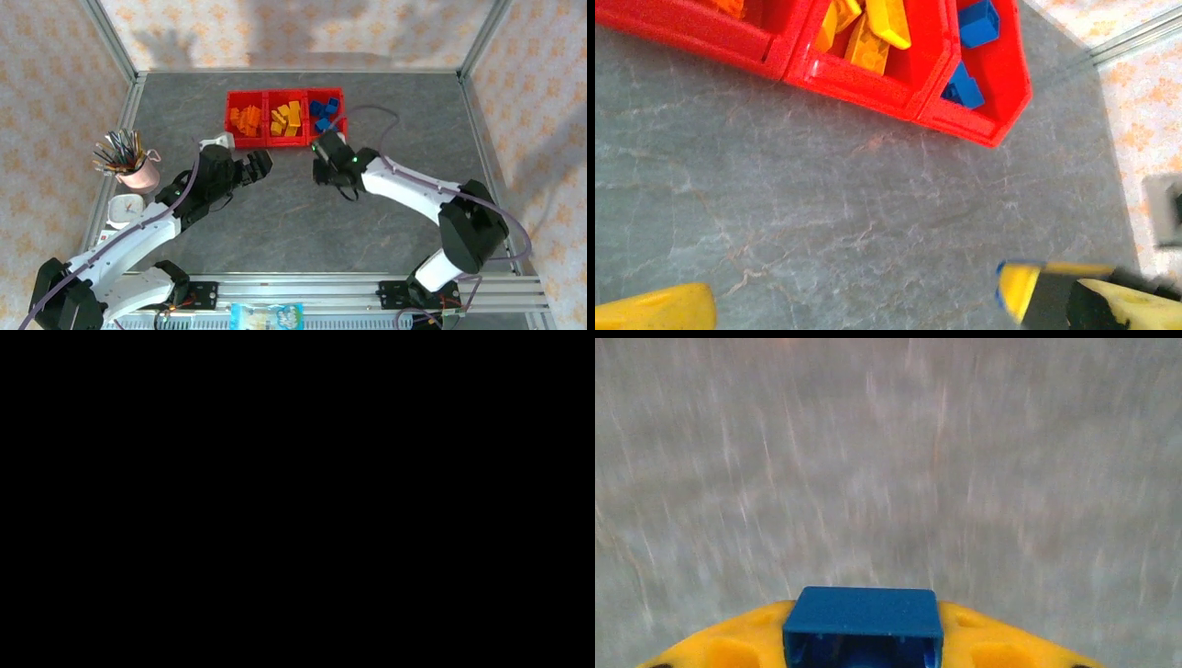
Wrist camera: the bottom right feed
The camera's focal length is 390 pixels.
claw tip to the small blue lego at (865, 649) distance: 0.022 m
